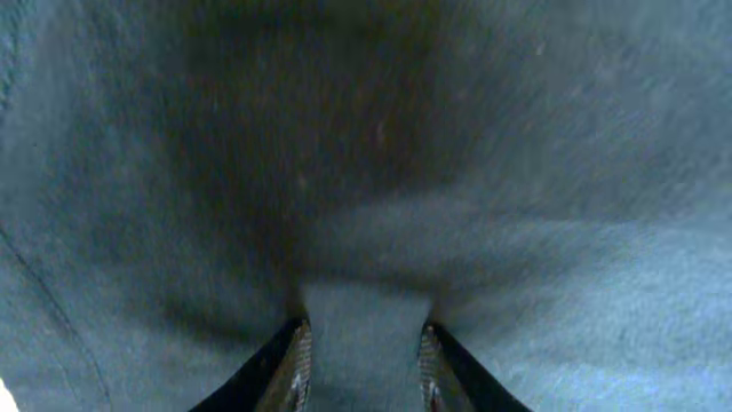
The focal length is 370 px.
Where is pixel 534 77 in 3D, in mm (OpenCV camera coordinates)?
(31, -24, 69)

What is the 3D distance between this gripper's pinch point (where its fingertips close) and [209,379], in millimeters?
49

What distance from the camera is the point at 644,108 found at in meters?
0.07

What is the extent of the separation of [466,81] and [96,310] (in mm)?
107

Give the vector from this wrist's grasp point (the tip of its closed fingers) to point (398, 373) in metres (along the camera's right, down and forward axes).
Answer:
(0.010, 0.013, 0.010)

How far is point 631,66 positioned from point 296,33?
0.06 metres

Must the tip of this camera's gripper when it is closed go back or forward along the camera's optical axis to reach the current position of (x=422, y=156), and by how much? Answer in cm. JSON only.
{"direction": "back", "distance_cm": 1.9}

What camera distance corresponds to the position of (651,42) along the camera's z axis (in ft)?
0.22

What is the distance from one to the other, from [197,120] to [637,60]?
0.277 feet

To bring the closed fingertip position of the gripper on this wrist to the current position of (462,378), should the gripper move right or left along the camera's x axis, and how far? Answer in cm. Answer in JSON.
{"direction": "right", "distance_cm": 1.8}

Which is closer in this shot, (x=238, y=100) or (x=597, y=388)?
(x=238, y=100)

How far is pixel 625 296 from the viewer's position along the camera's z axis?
0.09 meters

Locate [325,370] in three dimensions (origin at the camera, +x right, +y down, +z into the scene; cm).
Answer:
(-1.2, 4.6, 10.4)

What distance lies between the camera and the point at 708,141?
0.244 ft

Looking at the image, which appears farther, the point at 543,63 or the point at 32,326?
the point at 32,326

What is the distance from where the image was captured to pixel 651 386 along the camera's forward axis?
10.6 cm

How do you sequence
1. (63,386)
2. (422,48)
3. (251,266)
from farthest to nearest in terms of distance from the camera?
(63,386), (251,266), (422,48)

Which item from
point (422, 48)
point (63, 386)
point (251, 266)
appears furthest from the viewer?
point (63, 386)

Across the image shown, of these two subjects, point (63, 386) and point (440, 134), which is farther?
point (63, 386)

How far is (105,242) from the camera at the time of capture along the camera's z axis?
8.7 centimetres

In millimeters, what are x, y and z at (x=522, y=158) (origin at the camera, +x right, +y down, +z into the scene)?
(32, -10, 76)

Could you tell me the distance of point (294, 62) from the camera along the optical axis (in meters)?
0.07

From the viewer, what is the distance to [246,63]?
0.226 feet

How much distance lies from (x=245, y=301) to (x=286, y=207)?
0.097 ft

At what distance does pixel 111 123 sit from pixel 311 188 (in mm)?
42

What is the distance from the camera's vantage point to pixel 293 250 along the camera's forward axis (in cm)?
8.7
